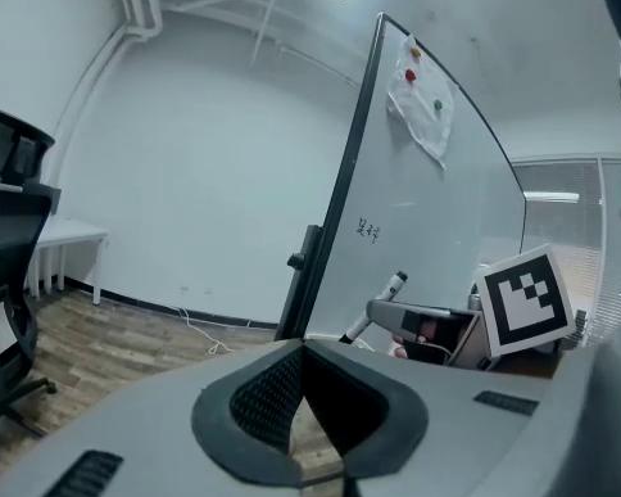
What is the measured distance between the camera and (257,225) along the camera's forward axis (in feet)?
6.34

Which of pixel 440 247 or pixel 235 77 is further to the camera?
pixel 235 77

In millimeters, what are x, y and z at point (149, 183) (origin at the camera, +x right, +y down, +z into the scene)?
(-1521, -622, 1456)

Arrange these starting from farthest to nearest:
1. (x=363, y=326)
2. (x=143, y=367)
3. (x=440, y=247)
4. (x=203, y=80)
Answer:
(x=203, y=80) → (x=143, y=367) → (x=440, y=247) → (x=363, y=326)

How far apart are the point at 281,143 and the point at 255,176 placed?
466 millimetres

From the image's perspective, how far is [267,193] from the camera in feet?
6.31

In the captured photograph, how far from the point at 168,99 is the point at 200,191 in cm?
103.9

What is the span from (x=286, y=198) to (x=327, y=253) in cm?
181.9

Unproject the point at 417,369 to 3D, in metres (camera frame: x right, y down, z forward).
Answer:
(0.044, 0.049, 0.066)

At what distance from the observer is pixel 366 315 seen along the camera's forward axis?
225 millimetres

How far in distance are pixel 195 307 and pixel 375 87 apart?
2233mm

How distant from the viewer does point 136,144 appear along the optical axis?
1319 mm

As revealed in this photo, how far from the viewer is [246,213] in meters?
1.88

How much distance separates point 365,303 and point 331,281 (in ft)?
0.28

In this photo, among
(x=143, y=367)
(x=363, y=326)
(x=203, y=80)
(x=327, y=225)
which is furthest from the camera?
(x=203, y=80)

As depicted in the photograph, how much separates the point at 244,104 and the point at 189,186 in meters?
1.03

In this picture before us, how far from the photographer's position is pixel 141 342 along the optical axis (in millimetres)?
1208

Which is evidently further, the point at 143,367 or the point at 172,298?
the point at 172,298

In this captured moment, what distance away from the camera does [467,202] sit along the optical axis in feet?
1.43

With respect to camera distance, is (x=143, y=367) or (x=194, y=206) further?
(x=194, y=206)

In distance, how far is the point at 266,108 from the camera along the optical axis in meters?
1.77

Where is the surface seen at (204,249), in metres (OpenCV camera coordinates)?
(-1.051, 0.014, 1.776)

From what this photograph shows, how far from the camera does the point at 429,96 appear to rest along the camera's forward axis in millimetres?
342
